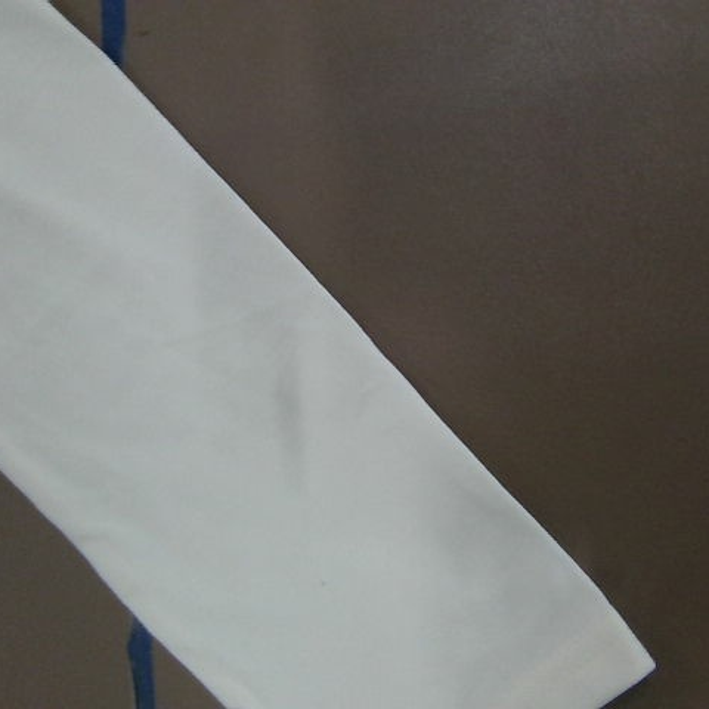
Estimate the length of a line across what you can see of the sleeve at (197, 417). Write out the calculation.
True size ~ 13.1 cm
Endpoints: (69, 538), (330, 294)
Size in the image = sqrt((330 - 69)**2 + (538 - 294)**2) = 357 px
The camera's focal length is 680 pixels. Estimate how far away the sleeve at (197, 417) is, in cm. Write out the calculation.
Distance from the camera = focal length * true size / size in the image = 680 * 13.1 / 357 = 25.0 cm
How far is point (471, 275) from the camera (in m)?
0.220
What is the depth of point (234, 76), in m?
0.238
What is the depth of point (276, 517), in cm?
23.0
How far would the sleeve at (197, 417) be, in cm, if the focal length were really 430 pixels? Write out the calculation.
Distance from the camera = focal length * true size / size in the image = 430 * 13.1 / 357 = 15.8 cm
